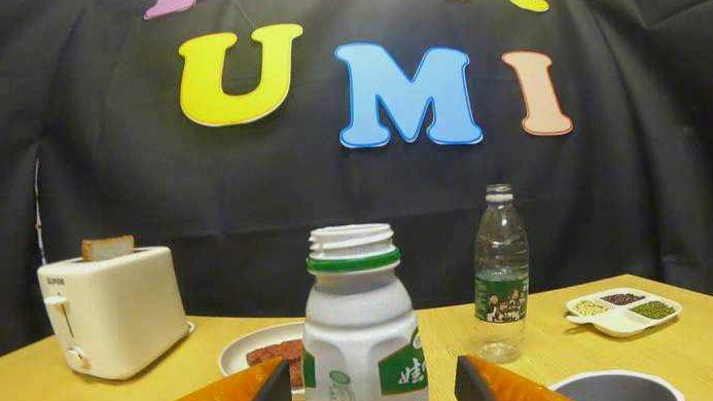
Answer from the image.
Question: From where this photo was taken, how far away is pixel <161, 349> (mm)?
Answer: I'd say 322 mm.

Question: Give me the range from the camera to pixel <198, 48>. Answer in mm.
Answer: I'd estimate 701 mm.

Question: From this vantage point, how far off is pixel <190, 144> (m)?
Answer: I'd estimate 0.675 m.

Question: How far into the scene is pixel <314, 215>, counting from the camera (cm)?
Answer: The camera is 69.0 cm from pixel <314, 215>.

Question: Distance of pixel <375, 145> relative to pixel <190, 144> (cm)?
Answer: About 40.6 cm.

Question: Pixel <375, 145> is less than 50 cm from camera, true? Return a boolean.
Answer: false

